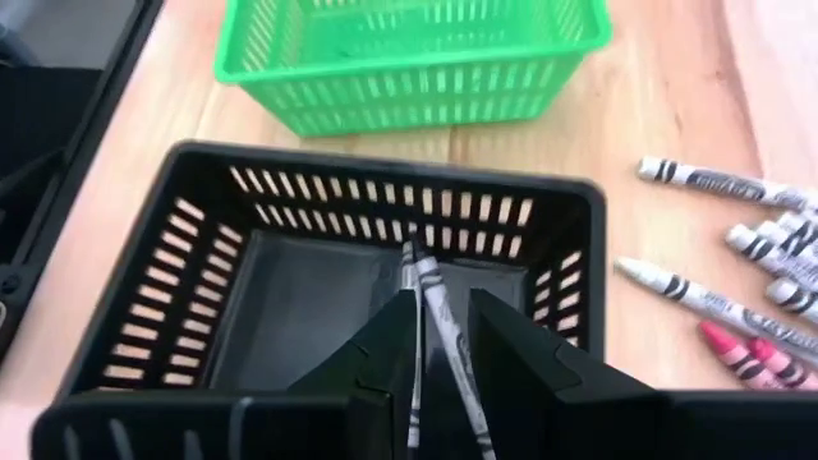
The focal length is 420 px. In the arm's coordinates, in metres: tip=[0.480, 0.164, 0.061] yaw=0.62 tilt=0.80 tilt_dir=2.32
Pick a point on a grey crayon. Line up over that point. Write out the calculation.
Grey crayon: pixel (446, 329)
Going straight down, the gripper lands at: (453, 336)
Offset right in the picture ≈ -0.003 m
Offset up in the picture ≈ 0.002 m
Picture right, in the arm's axes = (cos(yaw), sin(yaw)) = (cos(0.62), sin(0.62)) = (0.814, 0.581)
Picture up, in the arm's axes = (-sin(yaw), cos(yaw)) = (-0.581, 0.814)
Move = offset right · picture right + offset up · picture up = -0.003 · (0.814, 0.581) + 0.002 · (-0.581, 0.814) = (-0.004, 0.000) m
Goal = tip + move = (0.480, 0.164) + (-0.004, 0.000) = (0.476, 0.164) m
Length of the move = √((-0.004)² + 0.000²) = 0.004 m
Lined up before moving (within 0.02 m)? 0.004 < 0.02, so yes
